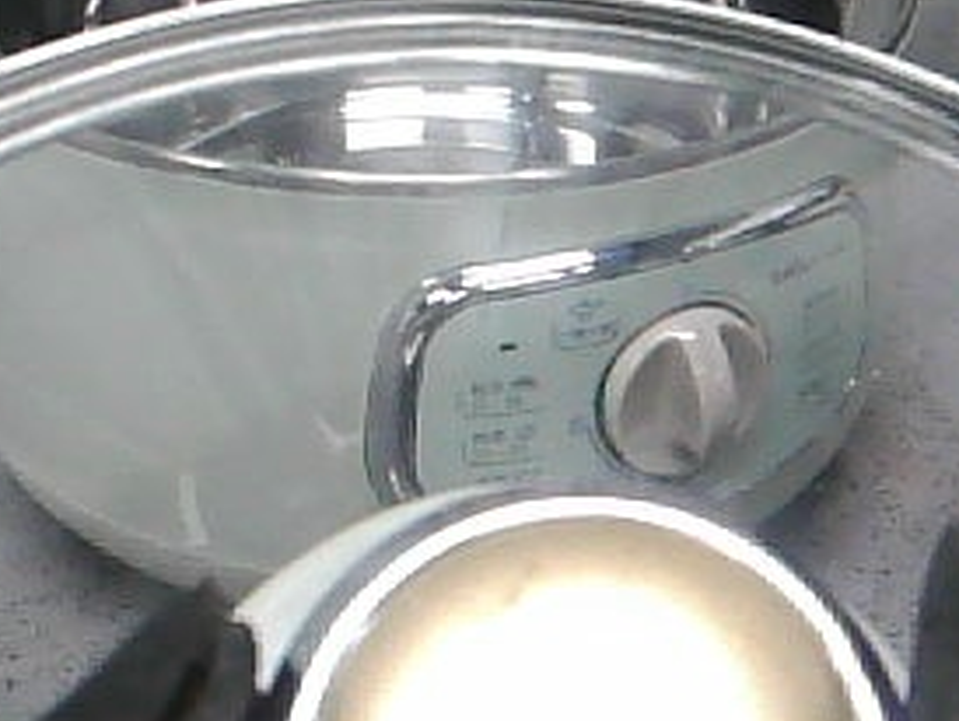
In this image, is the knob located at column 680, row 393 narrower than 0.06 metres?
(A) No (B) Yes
(B)
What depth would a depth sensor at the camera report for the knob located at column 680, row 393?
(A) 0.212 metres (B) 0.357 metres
(B)
